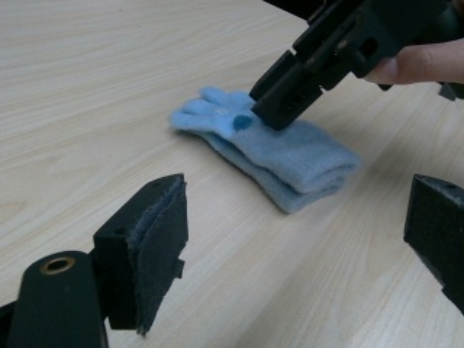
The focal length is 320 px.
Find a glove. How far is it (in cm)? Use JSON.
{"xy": [282, 154], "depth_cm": 19.6}
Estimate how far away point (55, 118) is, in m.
0.214
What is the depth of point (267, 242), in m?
0.181
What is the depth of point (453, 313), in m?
0.174
